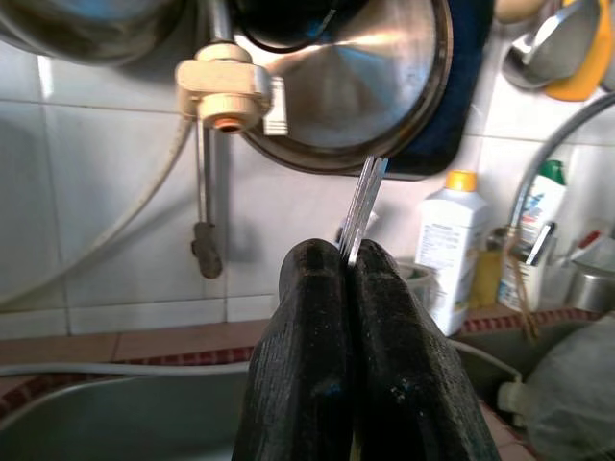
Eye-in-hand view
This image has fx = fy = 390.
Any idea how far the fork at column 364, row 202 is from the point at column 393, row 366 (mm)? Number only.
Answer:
40
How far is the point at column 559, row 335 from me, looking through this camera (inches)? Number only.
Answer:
24.4
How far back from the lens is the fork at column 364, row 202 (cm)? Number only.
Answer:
8.8
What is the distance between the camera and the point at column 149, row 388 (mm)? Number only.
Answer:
422
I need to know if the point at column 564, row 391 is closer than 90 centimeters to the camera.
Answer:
yes
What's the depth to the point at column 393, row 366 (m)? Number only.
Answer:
0.058
